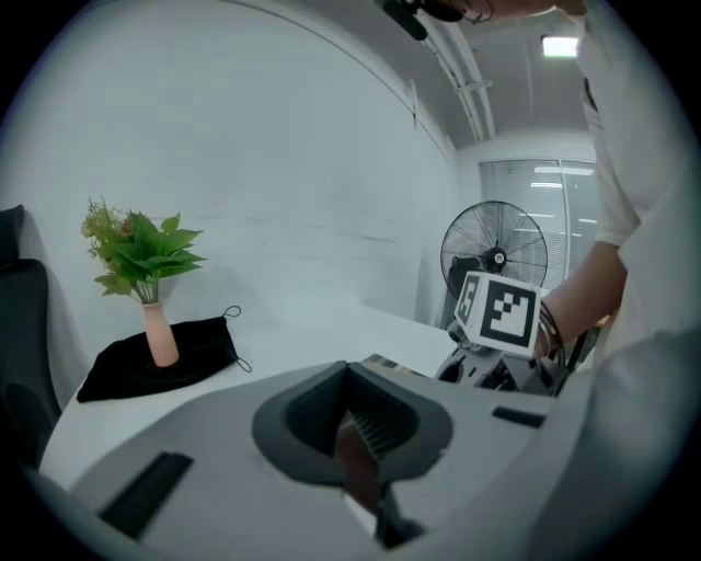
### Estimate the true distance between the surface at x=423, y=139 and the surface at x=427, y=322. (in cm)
160 centimeters.

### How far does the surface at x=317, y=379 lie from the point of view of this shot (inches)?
3 inches.

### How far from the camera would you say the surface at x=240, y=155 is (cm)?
35 centimeters.

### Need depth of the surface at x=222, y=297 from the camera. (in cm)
39 centimeters.

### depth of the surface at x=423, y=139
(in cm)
103 centimeters.

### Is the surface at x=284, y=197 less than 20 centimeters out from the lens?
No.

